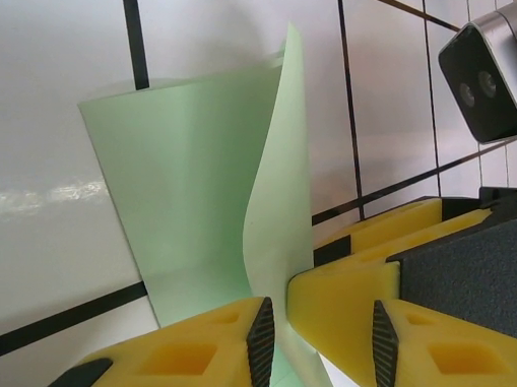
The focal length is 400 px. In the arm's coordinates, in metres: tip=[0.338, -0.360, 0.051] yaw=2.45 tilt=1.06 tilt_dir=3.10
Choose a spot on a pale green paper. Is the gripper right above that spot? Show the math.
Pale green paper: at (183, 149)
Going straight down, the gripper lands at: (208, 294)
Offset right in the image ≈ -0.011 m
Offset up in the image ≈ 0.042 m
Image right, in the arm's axes = (cos(yaw), sin(yaw)) = (cos(2.45), sin(2.45)) = (-0.770, 0.638)
Image up, in the arm's axes = (-sin(yaw), cos(yaw)) = (-0.638, -0.770)
Move = offset right * image right + offset up * image up = -0.011 * (-0.770, 0.638) + 0.042 * (-0.638, -0.770) = (-0.018, -0.039) m
Goal = tip + move = (0.338, -0.360) + (-0.018, -0.039) = (0.320, -0.399) m
Length of the move = sqrt((-0.018)^2 + (-0.039)^2) = 0.043 m
Lined up (within 0.02 m)? 0.043 >= 0.02, so no
